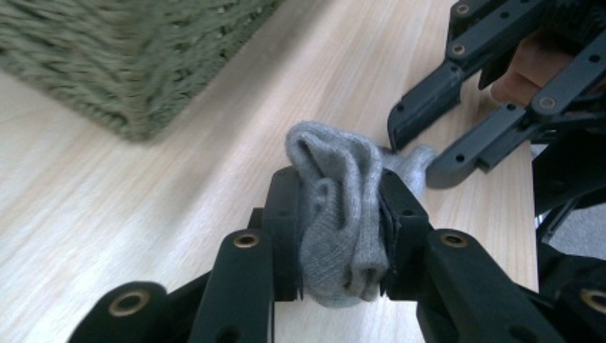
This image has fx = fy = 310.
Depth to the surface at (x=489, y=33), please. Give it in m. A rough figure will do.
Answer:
0.13 m
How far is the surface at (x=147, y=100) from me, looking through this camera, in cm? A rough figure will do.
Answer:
10 cm
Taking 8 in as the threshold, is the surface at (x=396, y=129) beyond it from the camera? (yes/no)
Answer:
no
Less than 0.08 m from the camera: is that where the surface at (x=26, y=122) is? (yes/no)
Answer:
no
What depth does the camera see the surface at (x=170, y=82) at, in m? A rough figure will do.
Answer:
0.11 m
